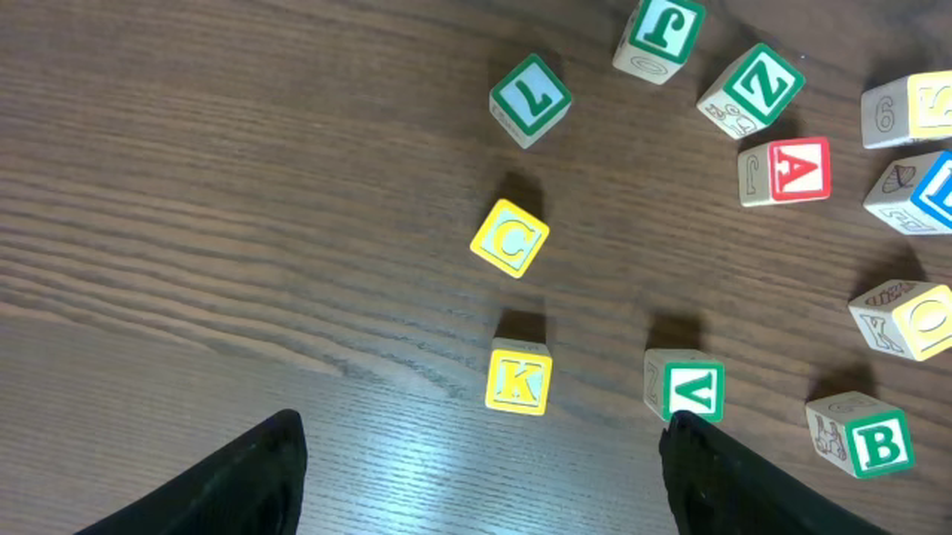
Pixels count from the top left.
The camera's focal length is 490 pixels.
Tell me: which way should the gripper move sideways to avoid the yellow cube at (513, 232), left or right?
left
In the photo, does the yellow cube at (513, 232) lie right or left of the block at (745, 101)?
left
Is the yellow cube at (513, 232) located up or down from the block at (745, 101), as seen in the picture?
down
